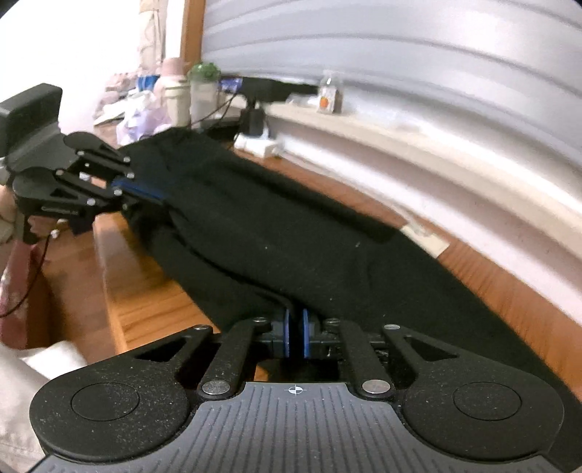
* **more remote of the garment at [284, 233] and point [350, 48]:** Point [350, 48].
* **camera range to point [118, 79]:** 1.203 m.
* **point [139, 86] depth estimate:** 0.941 m.
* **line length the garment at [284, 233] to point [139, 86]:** 1.216 m.
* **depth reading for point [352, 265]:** 0.238 m.
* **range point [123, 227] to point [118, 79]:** 1.630 m.
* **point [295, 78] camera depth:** 0.595 m.
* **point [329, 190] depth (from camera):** 0.439 m.
